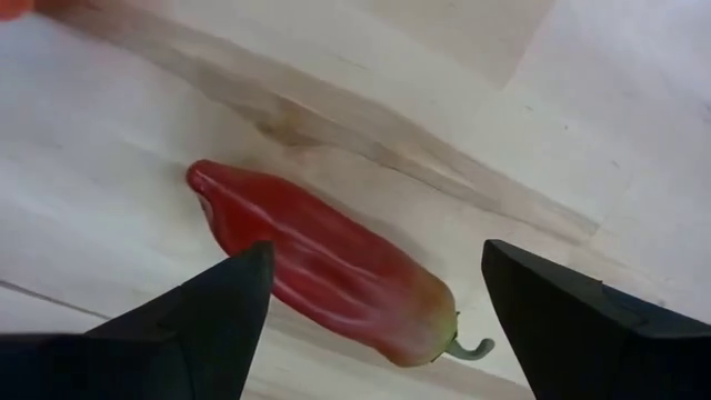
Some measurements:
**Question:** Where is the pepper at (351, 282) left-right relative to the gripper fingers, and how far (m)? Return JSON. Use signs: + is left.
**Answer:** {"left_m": 0.011}

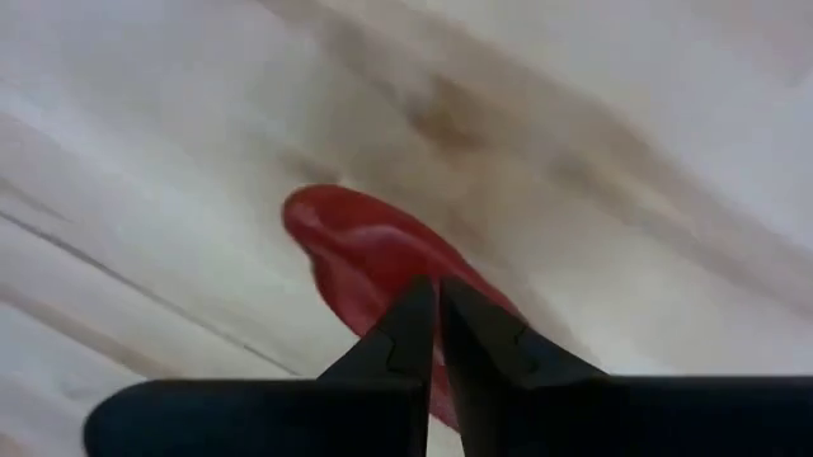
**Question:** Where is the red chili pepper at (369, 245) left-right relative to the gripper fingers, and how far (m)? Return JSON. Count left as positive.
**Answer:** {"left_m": 0.022}

